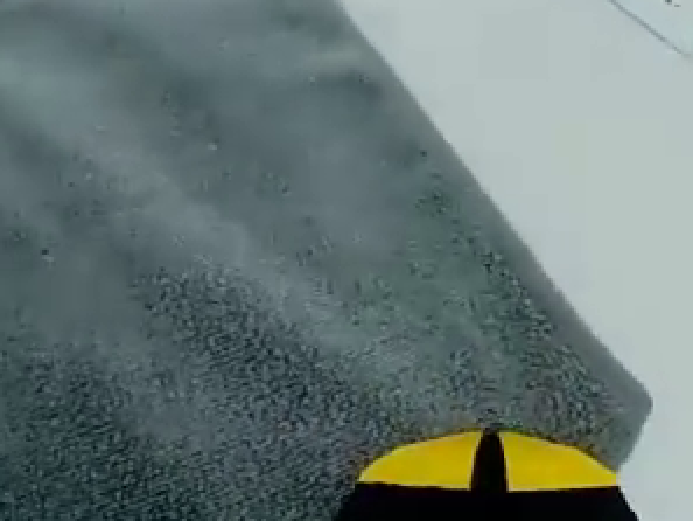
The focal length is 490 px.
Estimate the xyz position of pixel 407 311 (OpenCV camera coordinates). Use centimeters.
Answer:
(1.6, 1.3, 12.8)

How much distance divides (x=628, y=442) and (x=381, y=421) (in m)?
0.066

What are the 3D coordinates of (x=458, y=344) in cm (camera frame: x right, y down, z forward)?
(2.8, 2.2, 12.3)

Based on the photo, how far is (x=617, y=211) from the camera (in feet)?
0.491

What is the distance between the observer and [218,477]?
4.38 inches

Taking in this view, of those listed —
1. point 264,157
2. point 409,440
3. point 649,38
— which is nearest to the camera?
point 409,440

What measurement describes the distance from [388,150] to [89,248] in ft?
0.317

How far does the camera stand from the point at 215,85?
159 mm

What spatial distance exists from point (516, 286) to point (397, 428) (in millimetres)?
50

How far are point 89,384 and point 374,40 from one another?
6.09 inches

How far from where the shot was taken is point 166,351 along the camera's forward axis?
123mm

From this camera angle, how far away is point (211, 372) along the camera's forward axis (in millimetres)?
121

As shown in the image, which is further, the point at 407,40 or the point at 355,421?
the point at 407,40

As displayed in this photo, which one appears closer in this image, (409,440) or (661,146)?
(409,440)

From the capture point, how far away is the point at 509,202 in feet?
0.492

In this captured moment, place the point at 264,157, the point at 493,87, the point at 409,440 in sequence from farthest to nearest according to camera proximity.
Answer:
the point at 493,87, the point at 264,157, the point at 409,440

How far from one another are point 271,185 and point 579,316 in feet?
0.314

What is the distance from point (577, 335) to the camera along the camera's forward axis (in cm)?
12.2

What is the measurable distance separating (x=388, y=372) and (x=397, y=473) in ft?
0.112

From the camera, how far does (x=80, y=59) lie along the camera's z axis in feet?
0.542

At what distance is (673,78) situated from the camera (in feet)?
0.594

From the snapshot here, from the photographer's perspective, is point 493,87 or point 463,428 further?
point 493,87

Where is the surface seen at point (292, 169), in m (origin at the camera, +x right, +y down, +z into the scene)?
(-0.017, -0.027, 0.146)
